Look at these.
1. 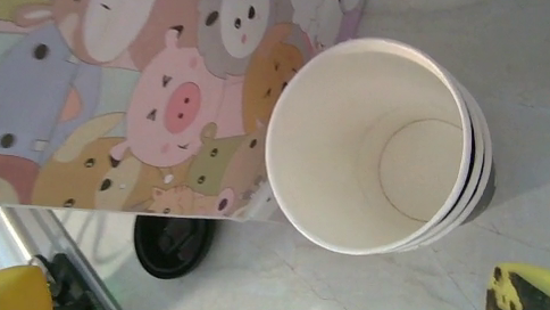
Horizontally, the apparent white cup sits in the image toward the right.
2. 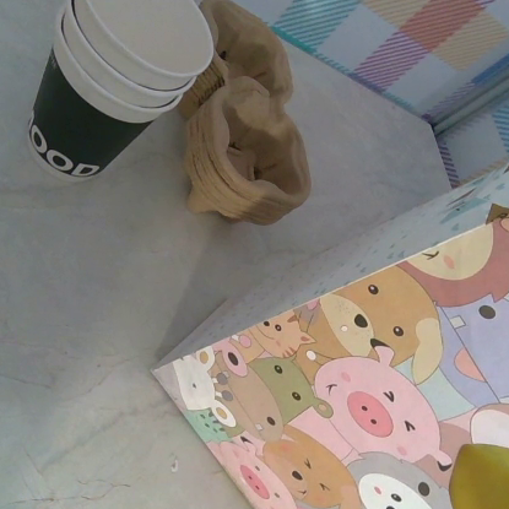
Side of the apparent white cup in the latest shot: left.
